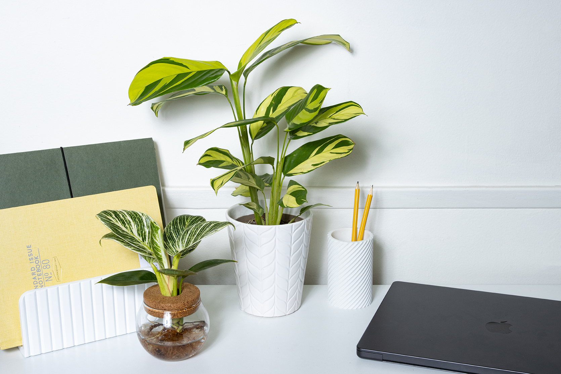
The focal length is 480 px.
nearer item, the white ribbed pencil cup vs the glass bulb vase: the glass bulb vase
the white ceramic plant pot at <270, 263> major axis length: 155 millimeters
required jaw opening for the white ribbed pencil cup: 66 millimeters
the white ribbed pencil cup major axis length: 120 millimeters
